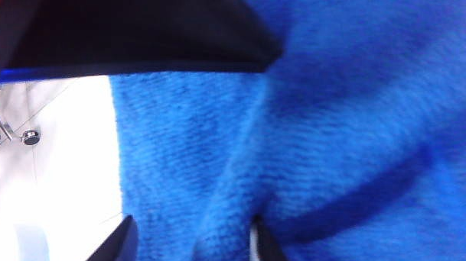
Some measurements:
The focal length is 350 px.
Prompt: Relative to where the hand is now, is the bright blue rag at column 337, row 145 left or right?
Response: right

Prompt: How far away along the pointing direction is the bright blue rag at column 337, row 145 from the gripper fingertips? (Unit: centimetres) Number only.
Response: 1.3

